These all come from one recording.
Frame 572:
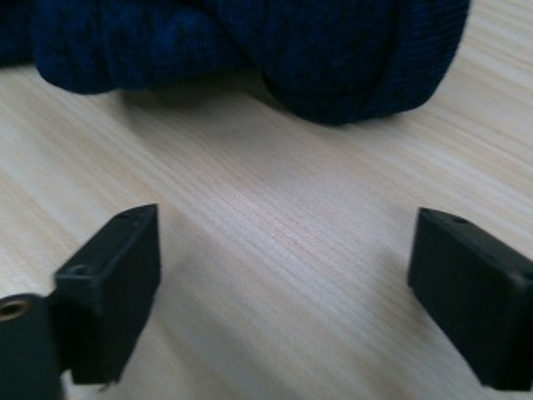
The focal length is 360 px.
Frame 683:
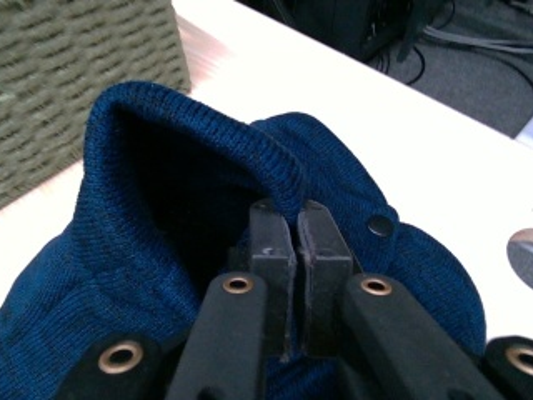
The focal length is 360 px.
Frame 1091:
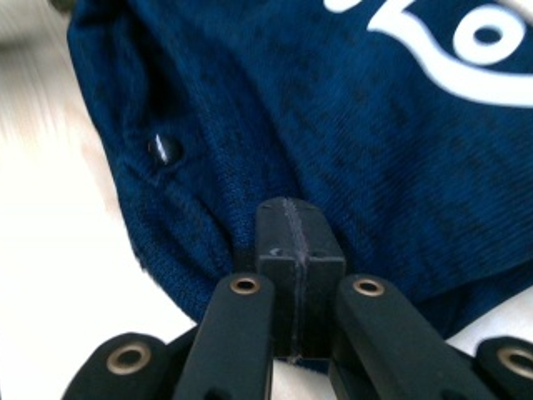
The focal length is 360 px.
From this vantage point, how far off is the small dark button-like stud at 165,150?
17.2cm
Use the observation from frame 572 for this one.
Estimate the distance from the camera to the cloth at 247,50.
10.9cm
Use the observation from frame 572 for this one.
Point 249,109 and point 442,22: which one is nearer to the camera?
point 442,22
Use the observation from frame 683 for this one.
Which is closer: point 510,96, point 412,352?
point 412,352
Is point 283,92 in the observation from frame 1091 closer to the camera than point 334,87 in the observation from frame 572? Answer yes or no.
no
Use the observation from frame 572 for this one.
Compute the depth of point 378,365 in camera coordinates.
9.9cm
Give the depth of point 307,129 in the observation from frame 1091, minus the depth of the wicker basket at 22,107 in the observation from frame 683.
-6.2cm
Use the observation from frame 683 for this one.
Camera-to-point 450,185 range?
26.1cm
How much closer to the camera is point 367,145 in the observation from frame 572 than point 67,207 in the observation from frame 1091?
5.0cm
